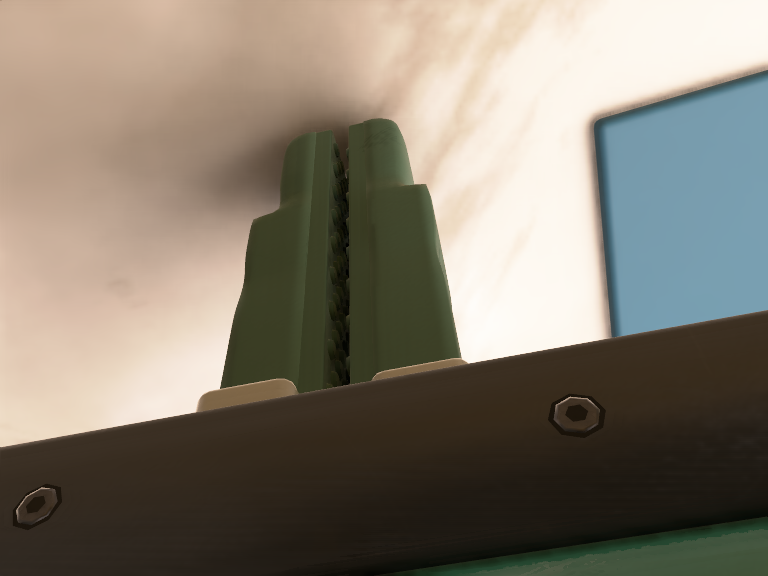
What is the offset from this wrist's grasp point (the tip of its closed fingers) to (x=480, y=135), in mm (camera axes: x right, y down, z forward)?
(29, -9, 8)

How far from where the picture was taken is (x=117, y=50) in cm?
13.5

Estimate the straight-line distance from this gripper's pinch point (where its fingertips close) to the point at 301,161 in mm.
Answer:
19

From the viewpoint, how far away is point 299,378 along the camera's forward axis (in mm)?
90

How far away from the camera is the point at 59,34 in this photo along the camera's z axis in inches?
5.20

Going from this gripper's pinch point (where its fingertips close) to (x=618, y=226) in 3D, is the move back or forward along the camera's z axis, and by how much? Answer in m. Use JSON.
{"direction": "forward", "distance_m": 0.020}

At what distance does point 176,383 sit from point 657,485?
0.14m

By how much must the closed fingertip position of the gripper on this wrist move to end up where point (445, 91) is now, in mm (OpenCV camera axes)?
(21, -17, 2)

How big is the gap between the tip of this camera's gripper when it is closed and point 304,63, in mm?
23

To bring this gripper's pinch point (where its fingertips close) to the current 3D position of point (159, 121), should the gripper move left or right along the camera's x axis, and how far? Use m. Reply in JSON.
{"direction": "left", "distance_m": 0.039}

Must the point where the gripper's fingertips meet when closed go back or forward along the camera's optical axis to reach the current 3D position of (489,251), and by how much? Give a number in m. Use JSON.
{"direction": "forward", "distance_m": 0.021}

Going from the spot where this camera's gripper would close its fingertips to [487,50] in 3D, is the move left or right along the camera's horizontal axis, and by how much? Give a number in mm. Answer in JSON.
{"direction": "right", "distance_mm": 30}

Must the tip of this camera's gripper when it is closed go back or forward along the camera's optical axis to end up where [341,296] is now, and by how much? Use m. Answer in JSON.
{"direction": "back", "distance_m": 0.039}

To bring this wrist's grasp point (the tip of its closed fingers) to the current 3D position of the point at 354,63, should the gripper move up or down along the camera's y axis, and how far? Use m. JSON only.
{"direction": "up", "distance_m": 0.021}

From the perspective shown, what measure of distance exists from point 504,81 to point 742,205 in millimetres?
72

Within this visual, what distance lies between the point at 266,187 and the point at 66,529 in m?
0.10

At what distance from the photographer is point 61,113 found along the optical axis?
138 mm

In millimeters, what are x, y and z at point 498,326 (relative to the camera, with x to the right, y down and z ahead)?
(30, 10, 181)

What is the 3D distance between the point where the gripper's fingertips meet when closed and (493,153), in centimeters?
3.4

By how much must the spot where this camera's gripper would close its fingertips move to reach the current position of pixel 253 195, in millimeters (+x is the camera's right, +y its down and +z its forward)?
(-22, 6, 3)
